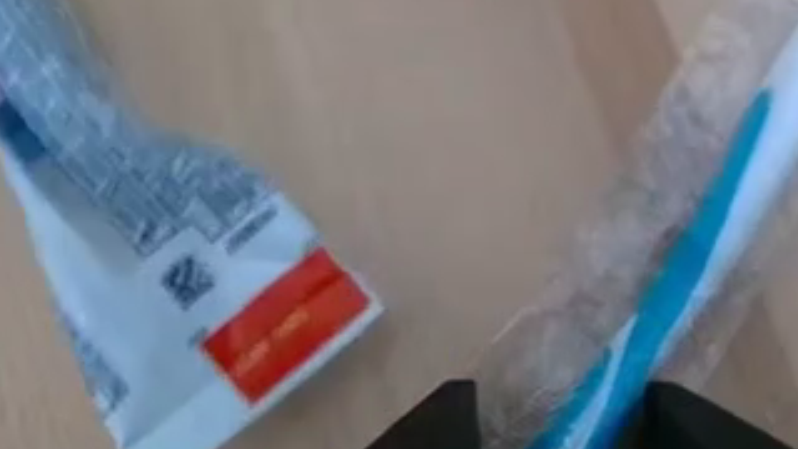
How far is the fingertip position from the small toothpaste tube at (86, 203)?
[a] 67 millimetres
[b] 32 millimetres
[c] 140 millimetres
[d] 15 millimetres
a
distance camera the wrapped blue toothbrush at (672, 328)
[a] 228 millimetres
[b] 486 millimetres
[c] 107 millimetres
c
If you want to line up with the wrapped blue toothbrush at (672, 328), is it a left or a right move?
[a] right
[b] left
a
